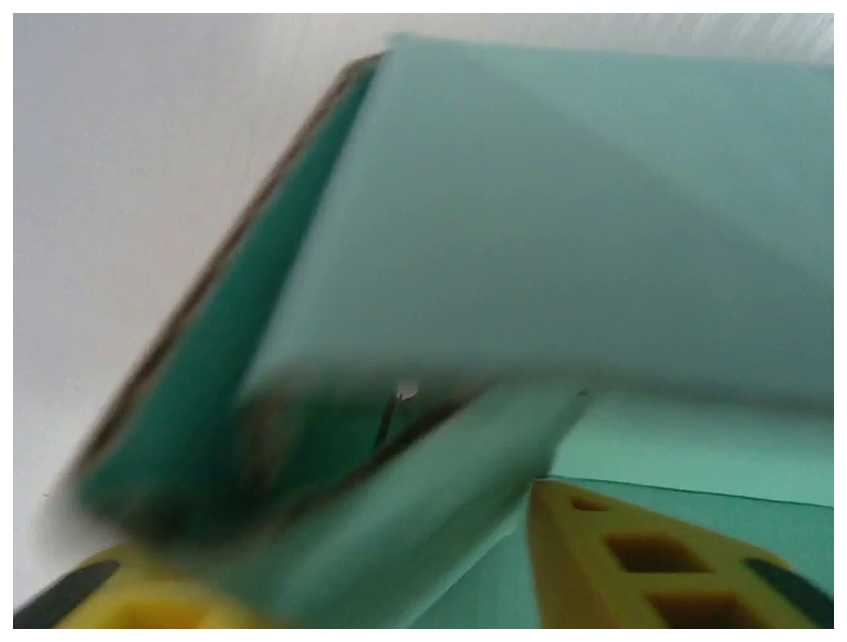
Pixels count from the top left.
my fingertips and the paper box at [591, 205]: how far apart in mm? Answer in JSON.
{"answer_mm": 60}

